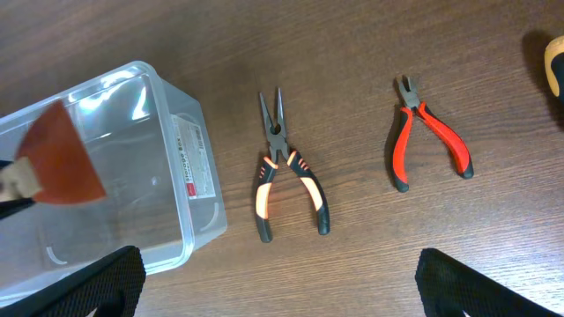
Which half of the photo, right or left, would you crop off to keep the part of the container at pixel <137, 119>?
right
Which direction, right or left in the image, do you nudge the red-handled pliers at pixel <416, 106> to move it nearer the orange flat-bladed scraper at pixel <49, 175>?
left
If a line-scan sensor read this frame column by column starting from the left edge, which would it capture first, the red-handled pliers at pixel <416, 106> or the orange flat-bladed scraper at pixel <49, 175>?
the orange flat-bladed scraper
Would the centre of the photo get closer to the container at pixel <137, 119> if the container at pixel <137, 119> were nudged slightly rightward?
yes
